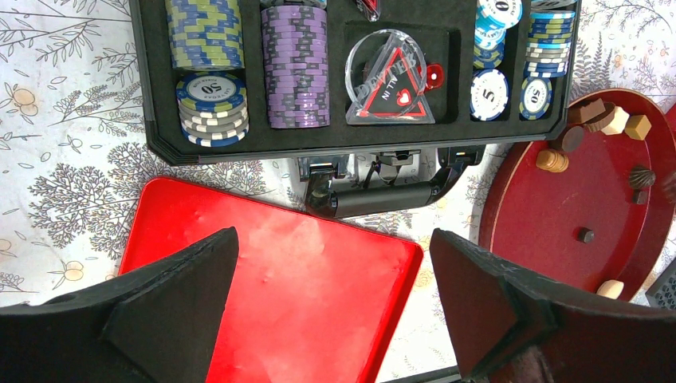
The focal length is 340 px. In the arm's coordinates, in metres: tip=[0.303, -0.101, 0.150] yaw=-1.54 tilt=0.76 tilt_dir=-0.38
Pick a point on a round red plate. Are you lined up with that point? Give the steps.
Round red plate: at (543, 203)
Going straight down, the gripper lands at: (275, 187)
Offset right in the picture ~ 0.301 m
Offset up in the picture ~ -0.034 m
Picture right, in the arm's axes = (cos(yaw), sin(yaw)) = (cos(-1.54), sin(-1.54)) = (0.031, -1.000)
Picture up, in the arm's axes = (-sin(yaw), cos(yaw)) = (1.000, 0.031)
Move = offset right * picture right + offset up * picture up = 0.301 * (0.031, -1.000) + (-0.034) * (1.000, 0.031) = (-0.025, -0.302) m
Target = tip + move = (0.303, -0.101) + (-0.025, -0.302) = (0.278, -0.403) m
Distance to move = sqrt((-0.025)**2 + (-0.302)**2) = 0.303 m
Lined up (within 0.02 m)? 0.303 >= 0.02, so no
